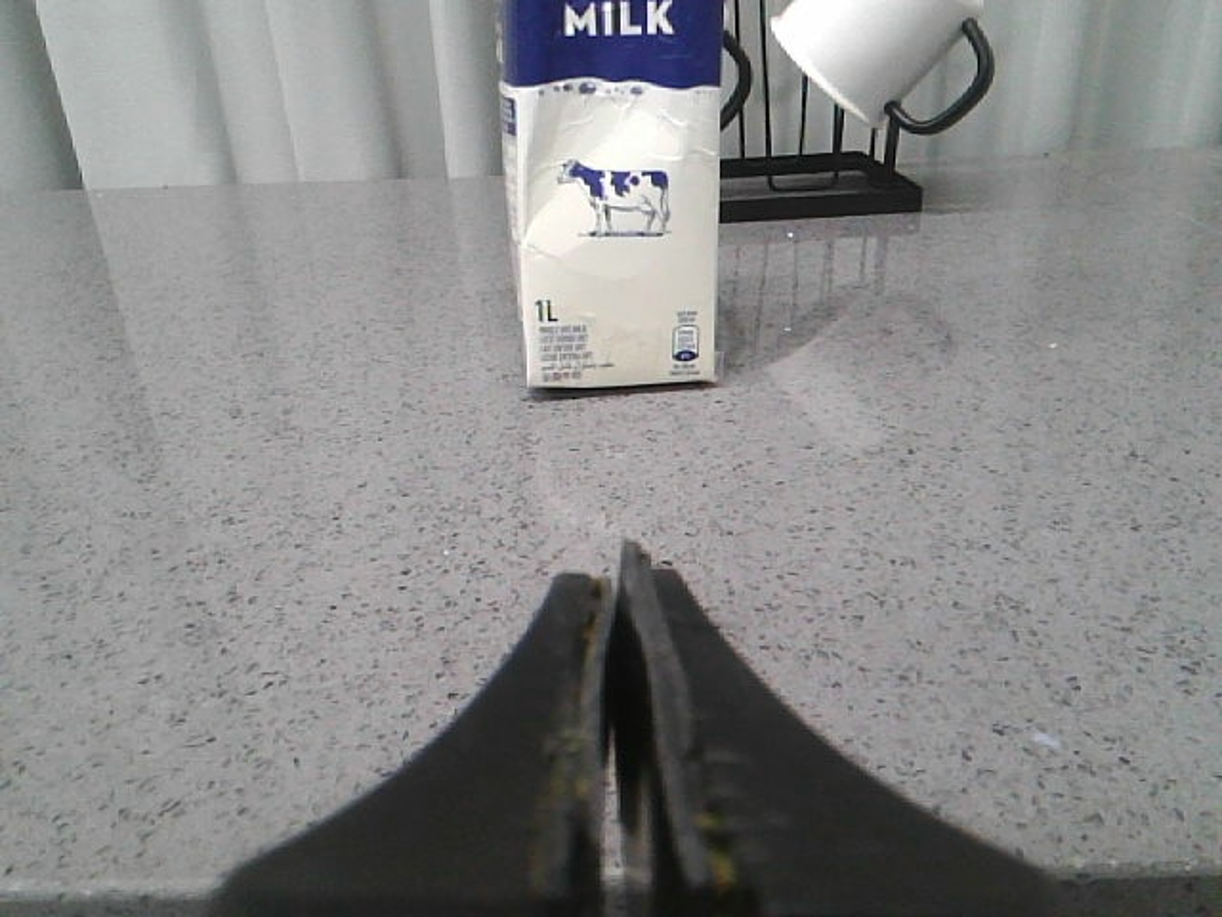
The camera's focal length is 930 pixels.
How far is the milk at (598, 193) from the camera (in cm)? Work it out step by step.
Real size ≈ 7.3 cm
Edges: (508, 193), (716, 193)
Apparent size = 716 - 508 = 208 px
Distance from the camera = focal length · real size / apparent size = 930 · 7.3 / 208 = 32.6 cm
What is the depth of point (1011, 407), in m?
0.337
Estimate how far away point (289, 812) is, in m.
0.189
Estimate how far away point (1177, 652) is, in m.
0.219
